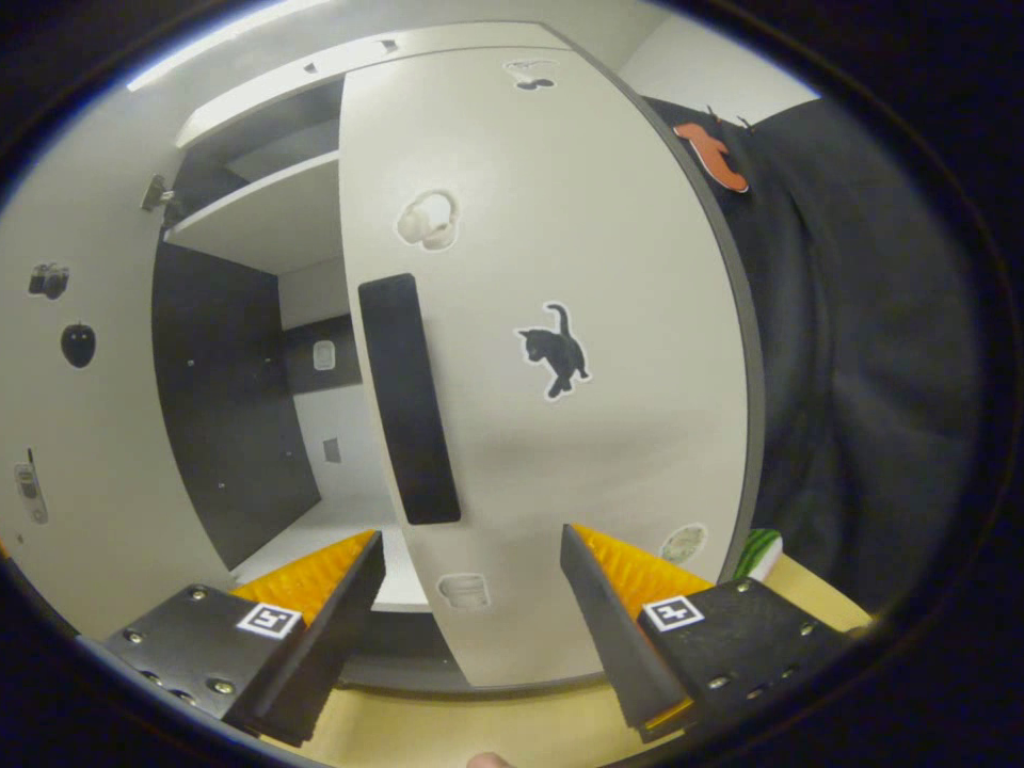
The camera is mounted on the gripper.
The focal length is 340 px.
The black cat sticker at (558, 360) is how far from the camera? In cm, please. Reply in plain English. The distance between the lens and the black cat sticker at (558, 360) is 19.3 cm.
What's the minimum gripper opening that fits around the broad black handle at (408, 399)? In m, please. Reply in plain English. To fit around the broad black handle at (408, 399), the fingers should spread 0.031 m.
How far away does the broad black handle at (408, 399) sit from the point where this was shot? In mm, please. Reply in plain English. The camera is separated from the broad black handle at (408, 399) by 168 mm.
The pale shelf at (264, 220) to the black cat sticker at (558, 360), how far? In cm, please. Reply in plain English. A straight line from the pale shelf at (264, 220) to the black cat sticker at (558, 360) would be 36.3 cm long.
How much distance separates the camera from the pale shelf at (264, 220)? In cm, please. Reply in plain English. The pale shelf at (264, 220) sits 29.1 cm from the camera.
